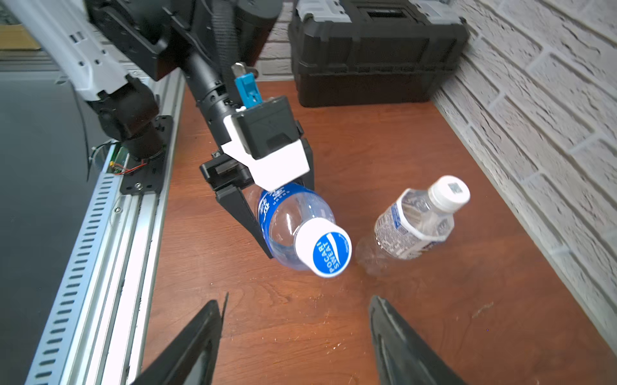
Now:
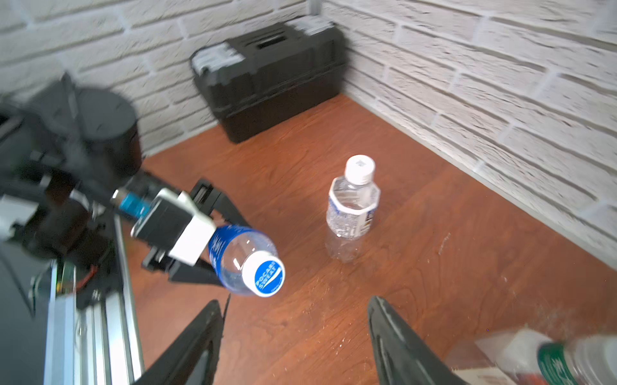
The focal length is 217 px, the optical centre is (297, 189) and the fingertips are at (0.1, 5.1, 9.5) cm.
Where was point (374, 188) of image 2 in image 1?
[446, 220]
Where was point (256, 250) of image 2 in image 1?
[319, 217]
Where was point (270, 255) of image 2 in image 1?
[339, 229]
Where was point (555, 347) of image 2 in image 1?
out of view
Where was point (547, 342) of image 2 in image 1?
out of view
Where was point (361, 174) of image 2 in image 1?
[450, 200]
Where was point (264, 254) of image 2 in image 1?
[332, 225]
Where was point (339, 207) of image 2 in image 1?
[403, 221]
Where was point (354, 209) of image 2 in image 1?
[417, 231]
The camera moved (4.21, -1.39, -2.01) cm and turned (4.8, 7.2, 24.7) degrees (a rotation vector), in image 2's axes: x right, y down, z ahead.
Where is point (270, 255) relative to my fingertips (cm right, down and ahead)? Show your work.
Same point in image 1: (339, 229)
Lens distortion: small
Corrected for the turn = (339, 229) rotated by (-4.8, -7.2, -24.7) degrees = (329, 231)
Parallax in x = 329 − 270 = 59 px
Pixels from centre = 329 − 297 = 32 px
Depth = (focal length × move right − pixels from centre × move ahead) ÷ parallax = (217 × 4.21 − 32 × (-2.01)) ÷ 59 = (913.57 − (-64.32)) ÷ 59 = 977.89 ÷ 59 = 16.6 cm
Right of the camera ≈ -2.1 cm
Down from the camera ≈ 4.8 cm
From the fingertips = (right, down, depth) − fingertips = (-2.1, 4.8, 16.6) − (0.1, 5.1, 9.5) = (-2.2, -0.3, 7.1) cm
If I closed now, would that point be between the fingertips? no
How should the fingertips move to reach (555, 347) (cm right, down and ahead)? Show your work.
Same point in image 1: out of view, so can't triangulate
Depth ≈ 18.8 cm
Right of the camera ≈ 22.4 cm
Down from the camera ≈ 12.8 cm
From the fingertips = (right, down, depth) − fingertips = (22.4, 12.8, 18.8) − (0.1, 5.1, 9.5) = (22.3, 7.7, 9.3) cm
If I closed now, would that point be between the fingertips? no
